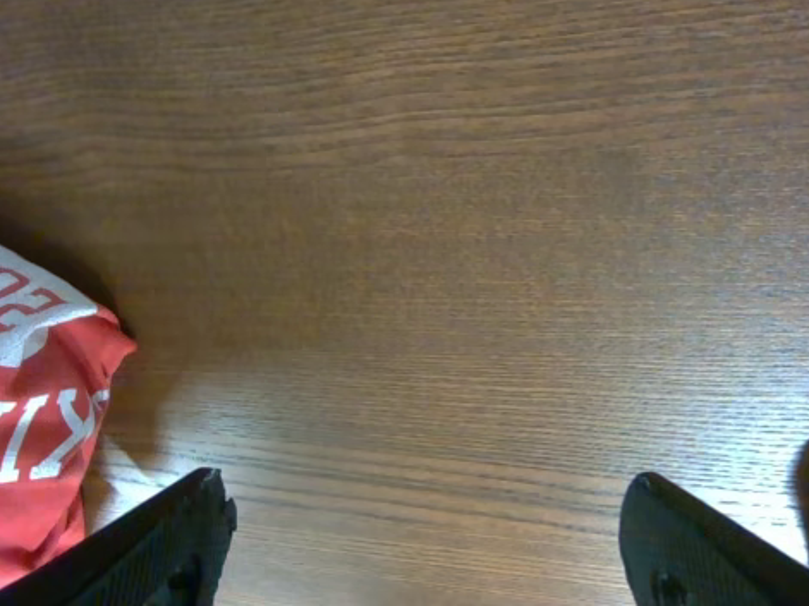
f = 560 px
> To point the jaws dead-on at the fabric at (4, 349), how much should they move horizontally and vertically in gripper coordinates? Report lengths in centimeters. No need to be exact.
left: 18 centimeters; down: 5 centimeters
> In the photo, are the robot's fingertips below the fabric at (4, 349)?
yes
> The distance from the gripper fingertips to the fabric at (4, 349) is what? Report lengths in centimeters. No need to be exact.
22 centimeters
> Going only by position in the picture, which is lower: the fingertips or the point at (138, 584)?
the point at (138, 584)
